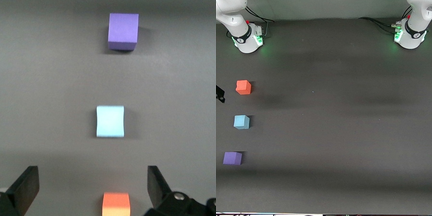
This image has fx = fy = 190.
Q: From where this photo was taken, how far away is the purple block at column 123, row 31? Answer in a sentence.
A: The camera is separated from the purple block at column 123, row 31 by 398 mm.
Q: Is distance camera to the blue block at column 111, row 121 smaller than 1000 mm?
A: yes
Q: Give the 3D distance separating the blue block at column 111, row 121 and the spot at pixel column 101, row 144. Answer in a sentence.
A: Going straight from the blue block at column 111, row 121 to the spot at pixel column 101, row 144 covers 72 mm.
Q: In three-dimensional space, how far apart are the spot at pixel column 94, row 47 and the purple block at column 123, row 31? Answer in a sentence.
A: The direct distance between the spot at pixel column 94, row 47 and the purple block at column 123, row 31 works out to 89 mm.
